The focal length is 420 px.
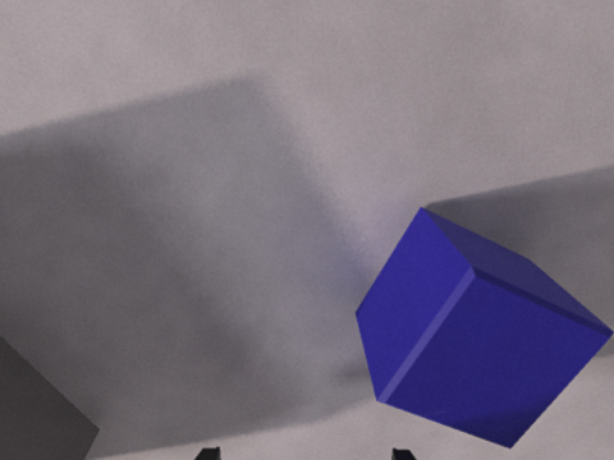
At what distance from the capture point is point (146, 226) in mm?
136

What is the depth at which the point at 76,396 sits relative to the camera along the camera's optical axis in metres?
0.161

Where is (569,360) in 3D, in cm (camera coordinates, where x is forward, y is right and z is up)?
(10.6, 6.7, -3.3)

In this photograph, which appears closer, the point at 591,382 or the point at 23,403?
the point at 23,403

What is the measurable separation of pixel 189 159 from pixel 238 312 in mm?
56

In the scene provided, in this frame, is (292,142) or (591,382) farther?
(591,382)

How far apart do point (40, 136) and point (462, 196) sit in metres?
0.130

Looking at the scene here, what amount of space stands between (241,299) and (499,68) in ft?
0.360

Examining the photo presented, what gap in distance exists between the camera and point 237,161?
0.421 feet

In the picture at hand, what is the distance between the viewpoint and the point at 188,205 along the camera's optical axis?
0.133m

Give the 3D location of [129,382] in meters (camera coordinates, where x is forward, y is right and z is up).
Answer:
(0.159, -0.067, -0.058)

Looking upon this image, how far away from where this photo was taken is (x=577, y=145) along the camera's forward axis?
0.130 metres

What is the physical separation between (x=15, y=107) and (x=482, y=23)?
0.134 meters

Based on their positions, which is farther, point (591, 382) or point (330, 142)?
point (591, 382)

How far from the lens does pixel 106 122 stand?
123mm

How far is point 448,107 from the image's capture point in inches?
4.89

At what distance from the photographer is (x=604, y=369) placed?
6.49 inches
